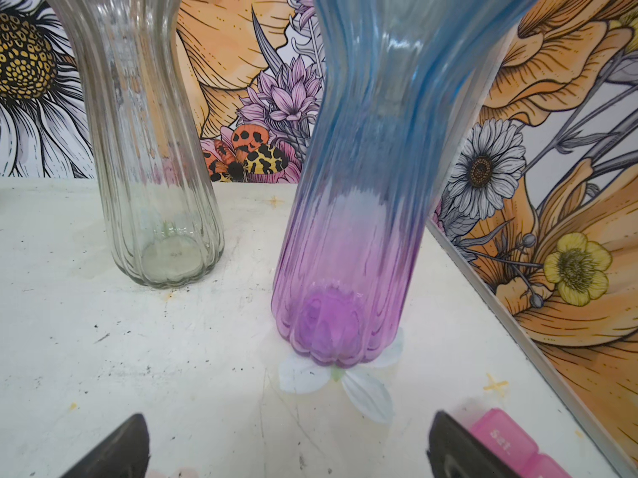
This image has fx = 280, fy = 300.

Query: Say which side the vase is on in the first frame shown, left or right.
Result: left
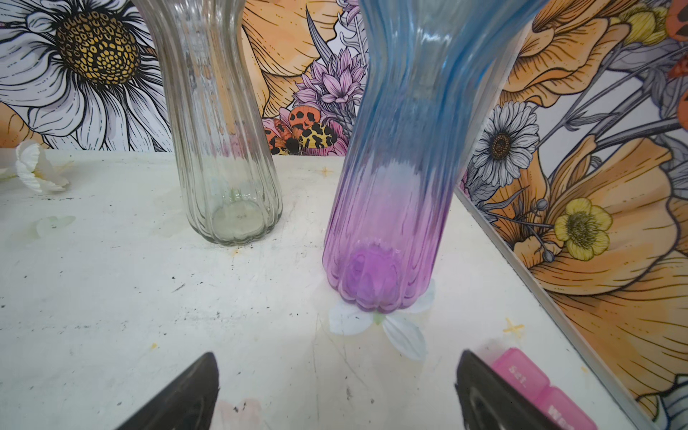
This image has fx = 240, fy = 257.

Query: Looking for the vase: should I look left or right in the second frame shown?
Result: left
